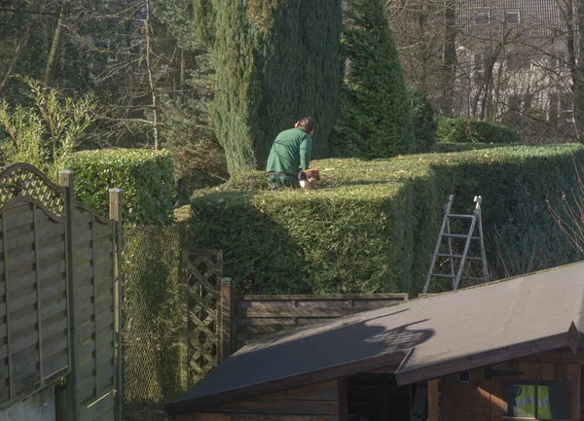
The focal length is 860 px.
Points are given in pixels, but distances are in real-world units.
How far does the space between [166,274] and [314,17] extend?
440 inches

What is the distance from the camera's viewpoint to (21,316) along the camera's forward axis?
6.29 metres

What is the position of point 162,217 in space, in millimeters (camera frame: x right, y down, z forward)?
(-1660, 87, 10977)

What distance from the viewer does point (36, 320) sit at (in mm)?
6492

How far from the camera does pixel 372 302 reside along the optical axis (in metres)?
9.41

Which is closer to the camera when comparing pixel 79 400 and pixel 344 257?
pixel 79 400

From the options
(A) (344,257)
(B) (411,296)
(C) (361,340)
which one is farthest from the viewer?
(B) (411,296)

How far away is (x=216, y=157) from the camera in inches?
925

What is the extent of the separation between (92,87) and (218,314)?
18984 millimetres

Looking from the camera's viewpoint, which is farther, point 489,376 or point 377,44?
point 377,44

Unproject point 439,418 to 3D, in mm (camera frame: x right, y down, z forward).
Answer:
(1278, 1806, 7449)

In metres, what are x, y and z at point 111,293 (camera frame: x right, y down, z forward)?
(-1.69, 0.77, 8.03)

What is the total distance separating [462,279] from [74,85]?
15887 millimetres

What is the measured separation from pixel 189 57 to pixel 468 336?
79.3ft

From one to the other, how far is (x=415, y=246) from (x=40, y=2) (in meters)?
15.2

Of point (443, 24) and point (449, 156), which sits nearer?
point (449, 156)

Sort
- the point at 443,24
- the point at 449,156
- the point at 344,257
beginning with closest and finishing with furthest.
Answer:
the point at 344,257, the point at 449,156, the point at 443,24

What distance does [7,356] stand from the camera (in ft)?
19.8

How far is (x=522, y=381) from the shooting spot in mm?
7023

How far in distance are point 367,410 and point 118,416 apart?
2.75m

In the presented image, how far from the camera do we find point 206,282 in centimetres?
988

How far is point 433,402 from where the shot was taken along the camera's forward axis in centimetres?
659

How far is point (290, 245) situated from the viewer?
10539mm
